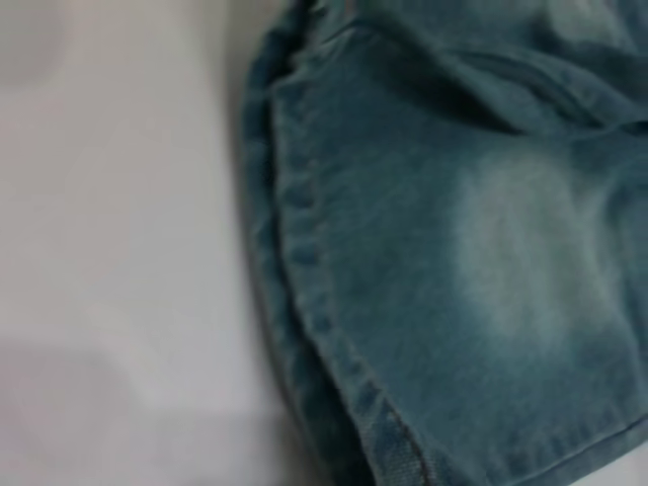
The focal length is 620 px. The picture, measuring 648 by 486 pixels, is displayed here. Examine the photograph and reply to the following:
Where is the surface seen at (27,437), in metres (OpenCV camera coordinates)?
(-0.060, 0.040, 0.129)

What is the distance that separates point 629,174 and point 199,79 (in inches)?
10.88

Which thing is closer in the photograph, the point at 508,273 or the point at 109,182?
the point at 109,182

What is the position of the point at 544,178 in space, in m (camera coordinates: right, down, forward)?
(0.106, -0.031, 0.289)

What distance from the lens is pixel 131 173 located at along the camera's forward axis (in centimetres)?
15.1

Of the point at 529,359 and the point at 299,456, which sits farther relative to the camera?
the point at 529,359

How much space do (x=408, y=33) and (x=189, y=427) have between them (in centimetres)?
12.7

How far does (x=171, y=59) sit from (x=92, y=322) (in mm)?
72

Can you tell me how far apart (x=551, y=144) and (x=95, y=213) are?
22.5cm

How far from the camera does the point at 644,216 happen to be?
367 mm

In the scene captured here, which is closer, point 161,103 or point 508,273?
point 161,103

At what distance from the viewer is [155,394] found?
0.15m

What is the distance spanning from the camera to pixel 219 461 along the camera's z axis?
0.16m

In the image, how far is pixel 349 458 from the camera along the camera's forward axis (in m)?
0.18

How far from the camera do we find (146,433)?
14.6 cm

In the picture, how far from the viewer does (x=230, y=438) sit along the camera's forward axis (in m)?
0.16

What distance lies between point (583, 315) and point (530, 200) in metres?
0.07

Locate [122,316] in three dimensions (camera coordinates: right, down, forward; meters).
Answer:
(-0.046, 0.017, 0.145)

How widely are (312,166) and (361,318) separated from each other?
1.98 inches

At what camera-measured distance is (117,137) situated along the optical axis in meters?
0.15

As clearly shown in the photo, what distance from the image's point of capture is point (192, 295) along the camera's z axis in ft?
0.52
